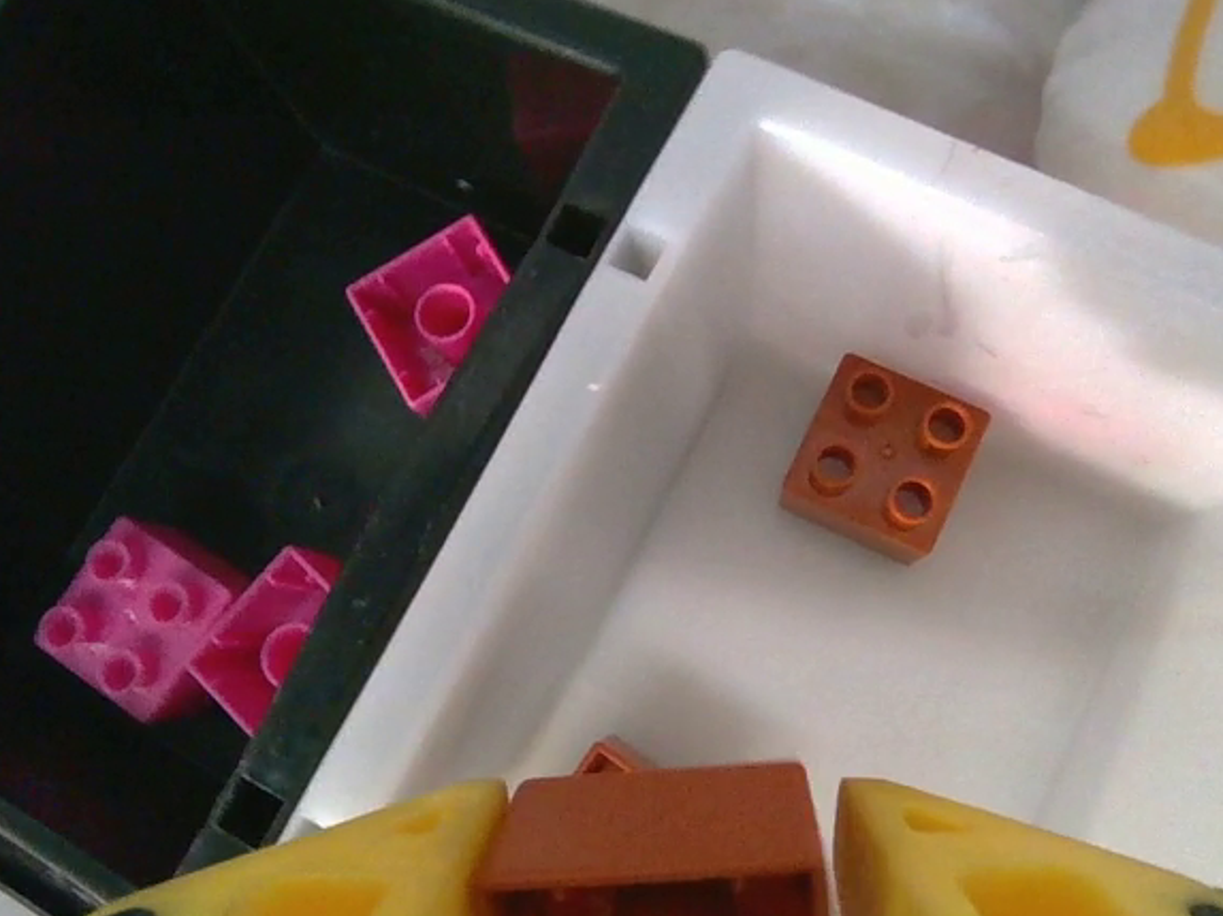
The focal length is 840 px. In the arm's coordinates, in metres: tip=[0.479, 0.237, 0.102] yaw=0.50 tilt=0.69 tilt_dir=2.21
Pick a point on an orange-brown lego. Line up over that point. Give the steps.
Orange-brown lego: at (649, 823)
Going straight down, the gripper lands at: (674, 821)
Gap right in the image ≈ -0.001 m
Gap up in the image ≈ 0.002 m
Image right, in the arm's axes = (cos(yaw), sin(yaw)) = (cos(0.50), sin(0.50)) = (0.878, 0.479)
Image up, in the arm's axes = (-sin(yaw), cos(yaw)) = (-0.479, 0.878)
Move = gap right × image right + gap up × image up = -0.001 × (0.878, 0.479) + 0.002 × (-0.479, 0.878) = (-0.002, 0.001) m
Target = tip + move = (0.479, 0.237) + (-0.002, 0.001) = (0.477, 0.238) m
Length of the move = √((-0.002)² + 0.001²) = 0.002 m
Lined up already (within 0.02 m)? 0.002 < 0.02, so yes
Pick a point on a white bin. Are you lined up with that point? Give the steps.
White bin: at (987, 259)
Going straight down, the gripper lands at: (674, 821)
Gap right in the image ≈ 0.045 m
Gap up in the image ≈ 0.076 m
Image right, in the arm's axes = (cos(yaw), sin(yaw)) = (cos(0.50), sin(0.50)) = (0.878, 0.479)
Image up, in the arm's axes = (-sin(yaw), cos(yaw)) = (-0.479, 0.878)
Move = gap right × image right + gap up × image up = 0.045 × (0.878, 0.479) + 0.076 × (-0.479, 0.878) = (0.003, 0.088) m
Target = tip + move = (0.479, 0.237) + (0.003, 0.088) = (0.482, 0.325) m
Length of the move = √(0.003² + 0.088²) = 0.088 m
Lined up (within 0.02 m)? 0.088 ≥ 0.02, so no
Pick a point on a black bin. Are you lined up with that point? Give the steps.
Black bin: at (306, 114)
Going straight down, the gripper lands at: (674, 821)
Gap right in the image ≈ -0.092 m
Gap up in the image ≈ 0.147 m
Image right, in the arm's axes = (cos(yaw), sin(yaw)) = (cos(0.50), sin(0.50)) = (0.878, 0.479)
Image up, in the arm's axes = (-sin(yaw), cos(yaw)) = (-0.479, 0.878)
Move = gap right × image right + gap up × image up = -0.092 × (0.878, 0.479) + 0.147 × (-0.479, 0.878) = (-0.151, 0.085) m
Target = tip + move = (0.479, 0.237) + (-0.151, 0.085) = (0.328, 0.322) m
Length of the move = √((-0.151)² + 0.085²) = 0.173 m
Lined up (within 0.02 m)? 0.173 ≥ 0.02, so no
